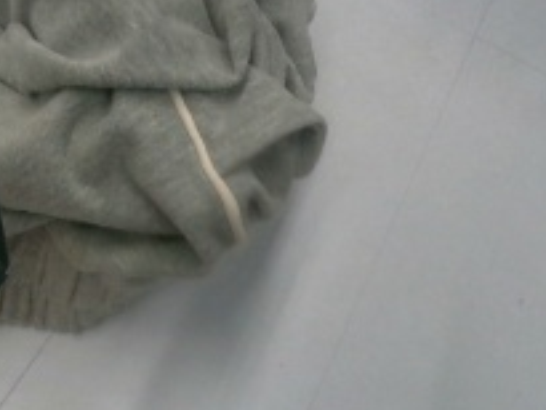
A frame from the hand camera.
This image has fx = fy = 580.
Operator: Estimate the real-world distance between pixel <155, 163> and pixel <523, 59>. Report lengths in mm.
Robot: 241 millimetres
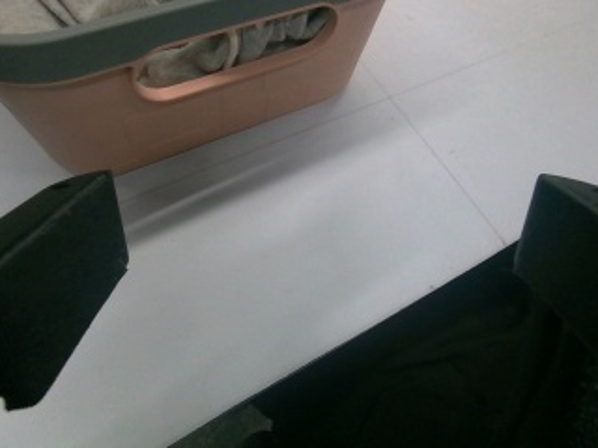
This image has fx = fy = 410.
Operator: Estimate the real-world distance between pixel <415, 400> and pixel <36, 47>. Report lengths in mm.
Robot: 195 millimetres
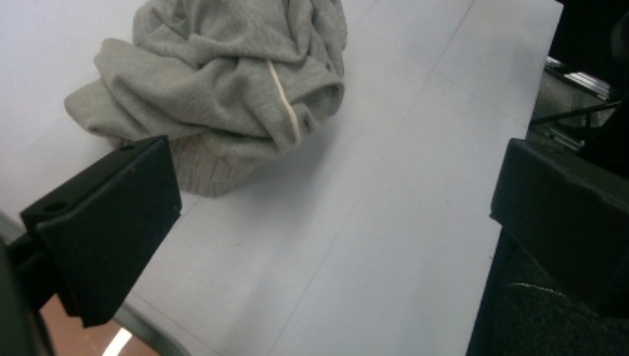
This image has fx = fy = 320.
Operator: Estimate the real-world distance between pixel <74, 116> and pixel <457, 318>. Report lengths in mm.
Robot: 265 millimetres
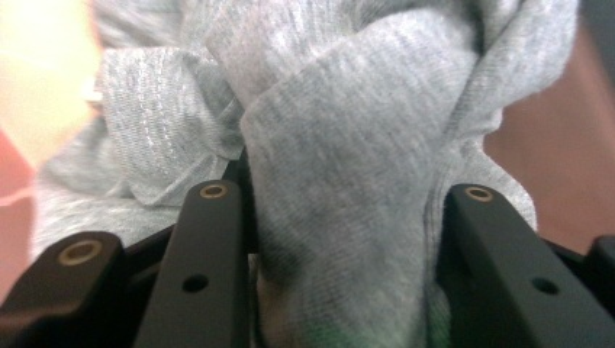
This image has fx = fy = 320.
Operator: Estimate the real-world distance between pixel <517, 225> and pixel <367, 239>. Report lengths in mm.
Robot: 33 millimetres
